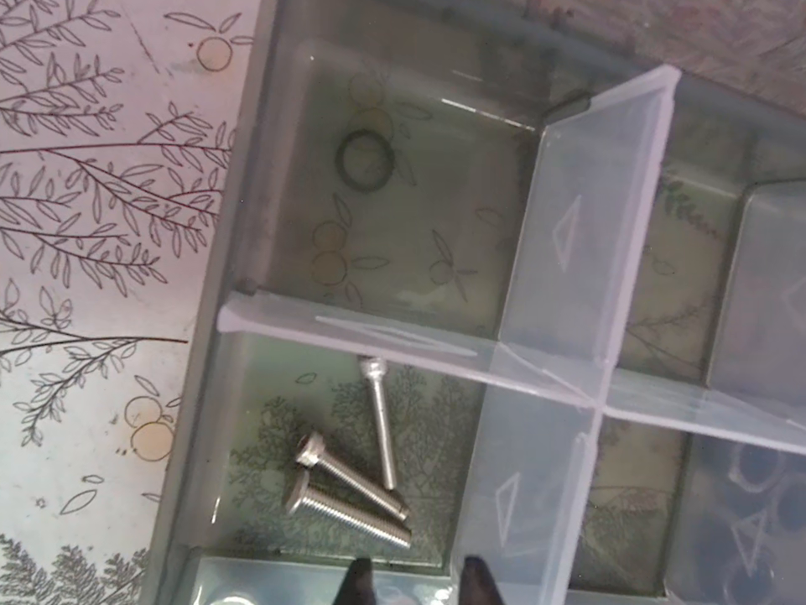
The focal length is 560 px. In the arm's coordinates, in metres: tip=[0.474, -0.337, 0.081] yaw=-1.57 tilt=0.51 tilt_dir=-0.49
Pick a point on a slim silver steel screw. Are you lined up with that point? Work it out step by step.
Slim silver steel screw: at (312, 456)
Where the gripper would land: (369, 453)
Offset right in the image ≈ -0.015 m
Offset up in the image ≈ 0.002 m
Image right, in the arm's axes = (cos(yaw), sin(yaw)) = (cos(-1.57), sin(-1.57)) = (0.001, -1.000)
Image up, in the arm's axes = (-sin(yaw), cos(yaw)) = (1.000, 0.001)
Move = offset right × image right + offset up × image up = -0.015 × (0.001, -1.000) + 0.002 × (1.000, 0.001) = (0.002, 0.015) m
Target = tip + move = (0.474, -0.337) + (0.002, 0.015) = (0.476, -0.322) m
Length of the move = √(0.002² + 0.015²) = 0.015 m
Lined up (within 0.02 m)? 0.015 < 0.02, so yes
